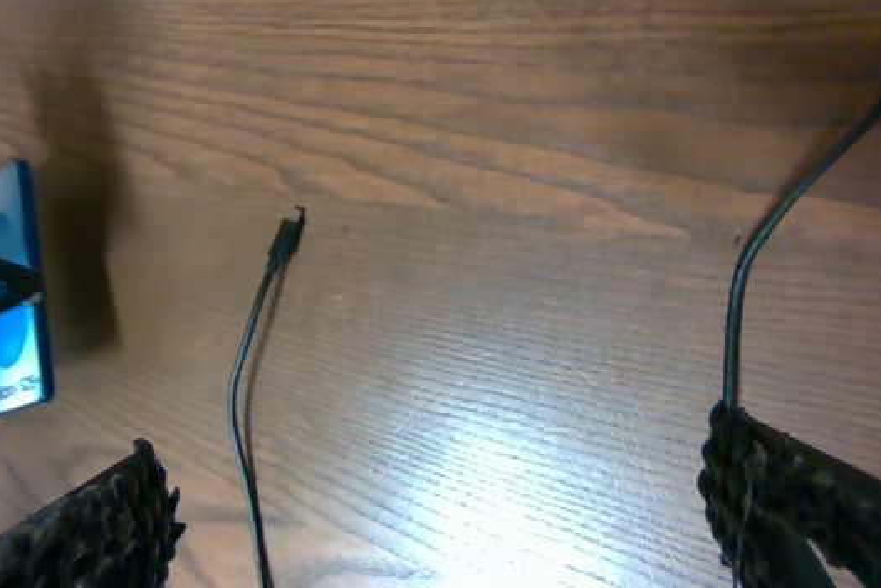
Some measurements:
(1) Would you say the phone is left or right of the gripper? Reply in plain English.
Solution: Left, as far as I can tell.
